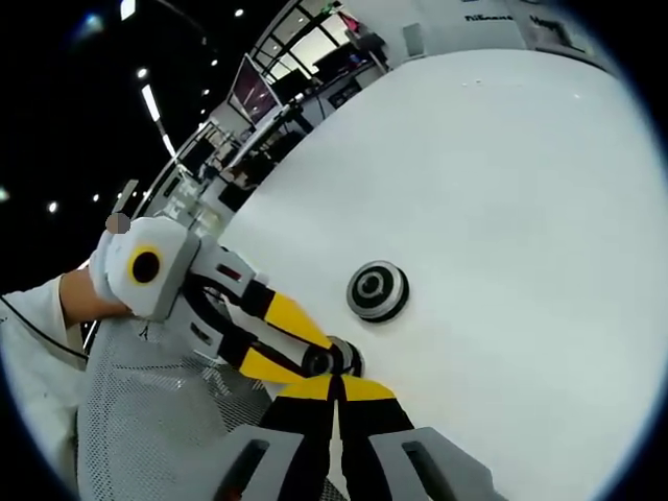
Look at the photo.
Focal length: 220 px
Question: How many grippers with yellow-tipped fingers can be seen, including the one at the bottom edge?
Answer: There are two grippers with yellow-tipped fingers.

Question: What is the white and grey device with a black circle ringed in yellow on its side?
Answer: It is a hand-held gripper.

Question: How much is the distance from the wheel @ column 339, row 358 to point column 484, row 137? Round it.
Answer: about 10 inches

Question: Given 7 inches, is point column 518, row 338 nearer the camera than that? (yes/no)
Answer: yes

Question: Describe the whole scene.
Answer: A white table fills much of the view, with round black and silver objects near a pair of yellow-tipped grippers. A person's arm is at the left beside a grey mesh surface. Behind the table is a room with desks, screens and a dark ceiling dotted with lights.

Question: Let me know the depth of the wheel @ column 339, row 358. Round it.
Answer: about 5 inches

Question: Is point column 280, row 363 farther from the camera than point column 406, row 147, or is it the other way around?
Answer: point column 406, row 147

